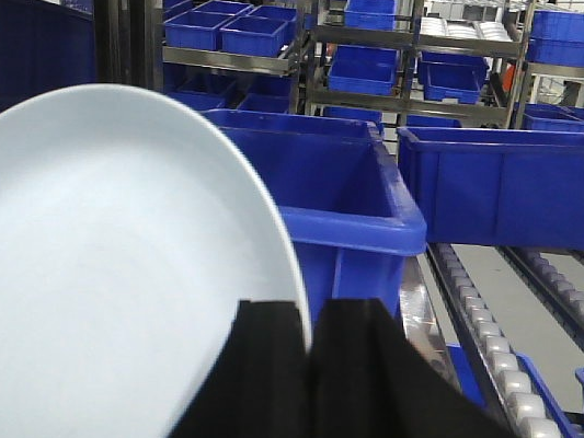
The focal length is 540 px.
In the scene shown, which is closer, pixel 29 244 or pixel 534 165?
pixel 29 244

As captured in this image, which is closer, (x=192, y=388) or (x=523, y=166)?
(x=192, y=388)

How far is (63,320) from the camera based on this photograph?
6.46 inches

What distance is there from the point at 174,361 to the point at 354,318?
0.07 meters

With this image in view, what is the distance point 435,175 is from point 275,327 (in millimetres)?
823

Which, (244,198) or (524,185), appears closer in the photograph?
(244,198)

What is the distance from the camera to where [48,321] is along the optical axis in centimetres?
16.5

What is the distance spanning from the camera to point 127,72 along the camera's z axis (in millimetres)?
863

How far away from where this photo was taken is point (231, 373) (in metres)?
0.09

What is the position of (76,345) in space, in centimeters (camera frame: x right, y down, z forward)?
(-6.2, 3.6, 16.2)

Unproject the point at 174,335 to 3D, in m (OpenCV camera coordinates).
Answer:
(-0.033, 0.033, 0.158)

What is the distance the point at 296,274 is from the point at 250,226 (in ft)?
0.07

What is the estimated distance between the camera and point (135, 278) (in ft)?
0.52

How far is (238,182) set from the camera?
0.15 meters

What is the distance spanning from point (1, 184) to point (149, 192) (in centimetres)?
4.3

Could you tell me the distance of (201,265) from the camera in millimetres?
153

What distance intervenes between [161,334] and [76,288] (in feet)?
0.10

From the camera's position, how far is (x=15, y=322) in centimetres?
16.8

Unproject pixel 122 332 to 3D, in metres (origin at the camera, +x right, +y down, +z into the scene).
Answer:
(-0.049, 0.032, 0.160)

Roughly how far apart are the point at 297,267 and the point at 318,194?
0.71 m

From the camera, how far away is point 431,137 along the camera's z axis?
3.142 feet
